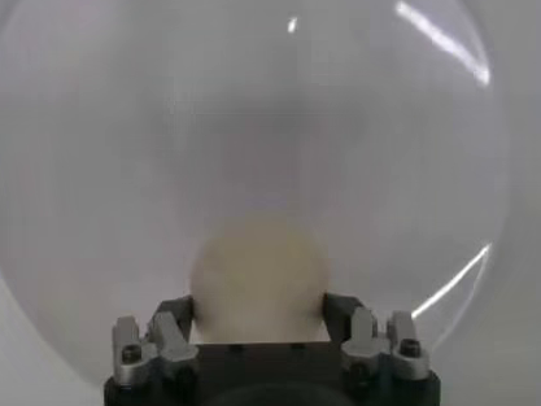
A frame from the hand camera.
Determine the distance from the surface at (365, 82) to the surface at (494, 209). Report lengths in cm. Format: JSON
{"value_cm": 12.1}

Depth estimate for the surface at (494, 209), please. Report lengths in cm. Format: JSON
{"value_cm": 29.1}

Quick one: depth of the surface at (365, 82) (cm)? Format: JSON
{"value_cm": 28.5}

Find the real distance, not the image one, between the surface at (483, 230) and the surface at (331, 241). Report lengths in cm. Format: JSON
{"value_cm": 10.2}

